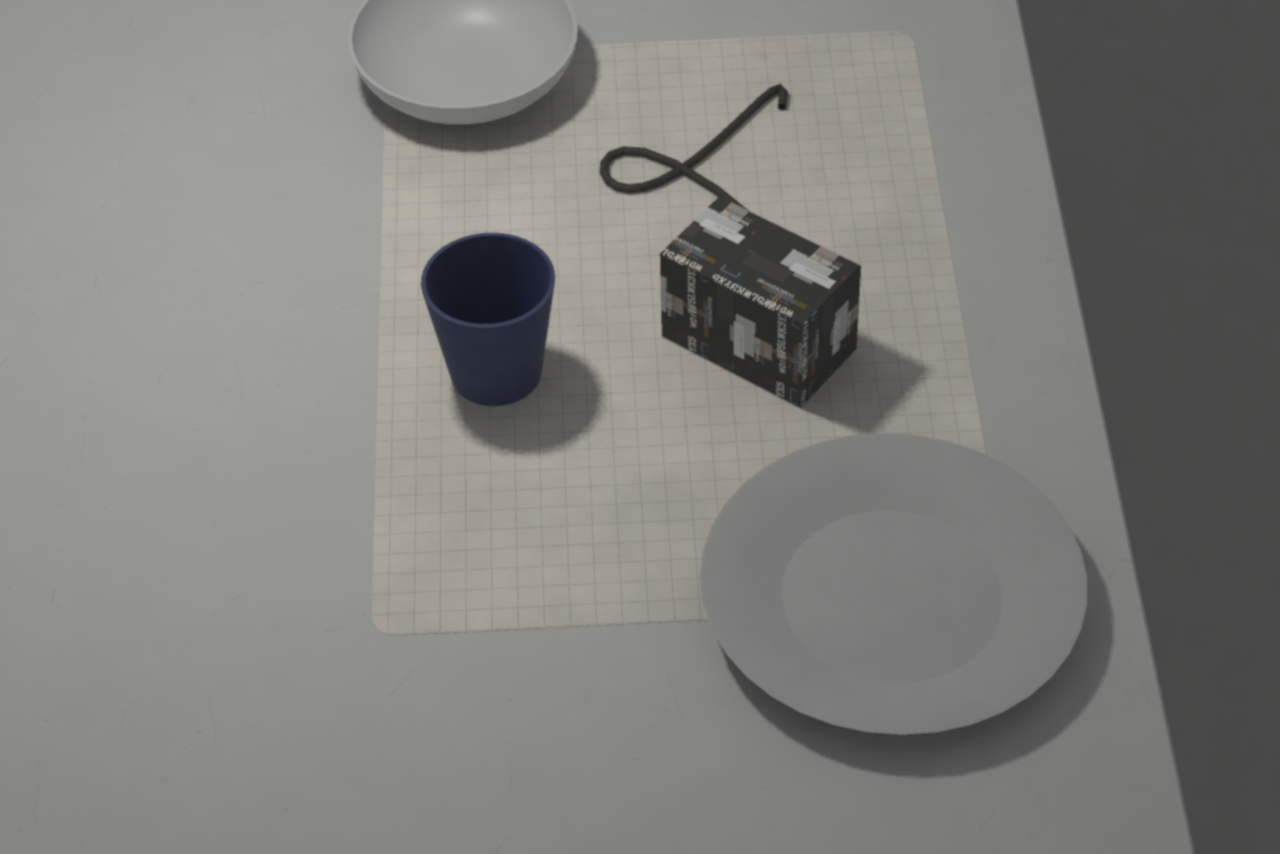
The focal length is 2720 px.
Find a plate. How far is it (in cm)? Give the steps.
Position in the image: (893, 583)
Endpoints: (701, 569), (1086, 597)
Size in the image = √((1086 - 701)² + (597 - 569)²) = 386 px
True size ≈ 23.6 cm
Depth = focal length · true size / size in the image = 2720 · 23.6 / 386 = 166.3 cm
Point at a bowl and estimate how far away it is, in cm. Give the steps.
Position in the image: (462, 54)
Endpoints: (354, 62), (569, 62)
Size in the image = 569 - 354 = 215 px
True size ≈ 15.8 cm
Depth = focal length · true size / size in the image = 2720 · 15.8 / 215 = 199.9 cm
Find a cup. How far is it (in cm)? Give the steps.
Position in the image: (491, 295)
Endpoints: (488, 233), (488, 405)
Size in the image = 405 - 233 = 172 px
True size ≈ 11.3 cm
Depth = focal length · true size / size in the image = 2720 · 11.3 / 172 = 178.7 cm
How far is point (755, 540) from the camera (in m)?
1.71
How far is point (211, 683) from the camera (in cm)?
166.0
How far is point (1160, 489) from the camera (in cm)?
256.2
